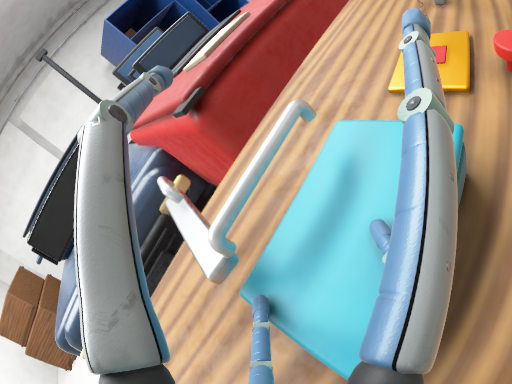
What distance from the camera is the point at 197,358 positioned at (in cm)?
32.4

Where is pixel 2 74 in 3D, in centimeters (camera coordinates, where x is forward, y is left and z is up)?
(304.3, 552.1, 255.9)

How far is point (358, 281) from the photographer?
175 mm

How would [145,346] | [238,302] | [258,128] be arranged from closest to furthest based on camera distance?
[145,346], [238,302], [258,128]

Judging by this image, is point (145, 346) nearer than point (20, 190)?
Yes

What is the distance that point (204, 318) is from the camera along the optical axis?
0.365 meters

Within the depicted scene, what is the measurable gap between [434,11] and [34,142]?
21.649 feet

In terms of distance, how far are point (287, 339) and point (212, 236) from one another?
0.161 metres

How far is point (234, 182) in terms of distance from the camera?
526 millimetres

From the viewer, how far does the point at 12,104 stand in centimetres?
367.7

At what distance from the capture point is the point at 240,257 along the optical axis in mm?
390

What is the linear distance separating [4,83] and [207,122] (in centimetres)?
664.6

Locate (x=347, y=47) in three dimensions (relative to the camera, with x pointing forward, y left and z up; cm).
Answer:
(53.0, -22.8, 36.0)

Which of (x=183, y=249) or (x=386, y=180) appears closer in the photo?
(x=386, y=180)

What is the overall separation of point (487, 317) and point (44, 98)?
6.702 metres

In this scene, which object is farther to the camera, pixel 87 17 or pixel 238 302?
pixel 87 17

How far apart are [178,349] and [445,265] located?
446 mm

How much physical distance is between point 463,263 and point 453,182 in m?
0.211

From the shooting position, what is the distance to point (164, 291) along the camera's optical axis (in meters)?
0.483

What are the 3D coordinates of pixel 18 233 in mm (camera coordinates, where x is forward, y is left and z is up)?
(4058, 5653, -988)

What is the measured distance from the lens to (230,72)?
78.4 cm

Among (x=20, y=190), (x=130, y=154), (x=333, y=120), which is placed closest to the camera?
(x=333, y=120)

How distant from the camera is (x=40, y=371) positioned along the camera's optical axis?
2742 millimetres
